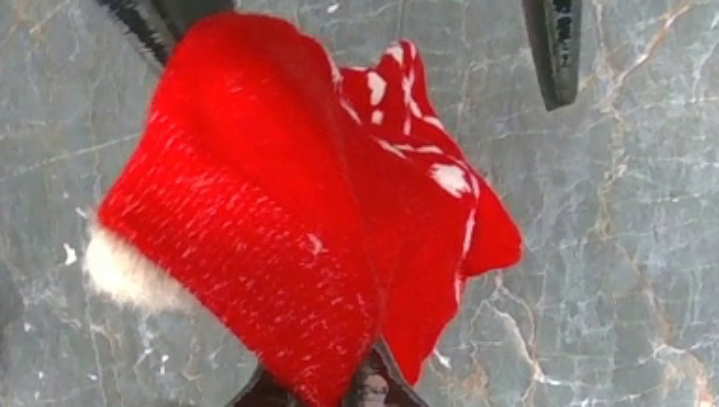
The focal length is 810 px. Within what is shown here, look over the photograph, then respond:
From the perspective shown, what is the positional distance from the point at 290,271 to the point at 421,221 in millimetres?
60

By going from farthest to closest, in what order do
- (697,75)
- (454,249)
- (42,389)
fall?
1. (42,389)
2. (697,75)
3. (454,249)

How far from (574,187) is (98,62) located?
0.246 meters

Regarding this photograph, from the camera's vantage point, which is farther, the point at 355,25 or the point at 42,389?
the point at 42,389

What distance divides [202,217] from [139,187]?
0.034 feet

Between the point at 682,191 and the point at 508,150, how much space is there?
72 millimetres

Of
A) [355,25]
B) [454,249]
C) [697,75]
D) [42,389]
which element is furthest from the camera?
[42,389]

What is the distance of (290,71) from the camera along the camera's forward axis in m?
0.125

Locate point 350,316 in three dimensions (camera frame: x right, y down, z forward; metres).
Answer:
(-0.001, 0.015, 0.107)

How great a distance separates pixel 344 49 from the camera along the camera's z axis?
1.227 ft

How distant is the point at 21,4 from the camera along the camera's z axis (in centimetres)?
43.3

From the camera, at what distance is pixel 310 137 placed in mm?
118

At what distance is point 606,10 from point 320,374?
28.0cm

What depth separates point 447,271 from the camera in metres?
0.173

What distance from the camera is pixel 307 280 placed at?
0.107 meters

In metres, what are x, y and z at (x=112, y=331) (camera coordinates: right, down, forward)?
(-0.125, 0.065, 0.403)

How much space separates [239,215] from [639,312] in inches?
10.18

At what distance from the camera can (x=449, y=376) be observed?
35.1 cm

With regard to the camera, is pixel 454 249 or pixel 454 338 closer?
pixel 454 249

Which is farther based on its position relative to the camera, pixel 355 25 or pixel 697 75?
pixel 355 25

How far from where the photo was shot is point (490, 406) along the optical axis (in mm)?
345

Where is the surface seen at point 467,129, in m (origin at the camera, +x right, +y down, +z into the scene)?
(0.047, -0.032, 0.355)

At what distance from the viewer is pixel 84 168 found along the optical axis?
41.4cm
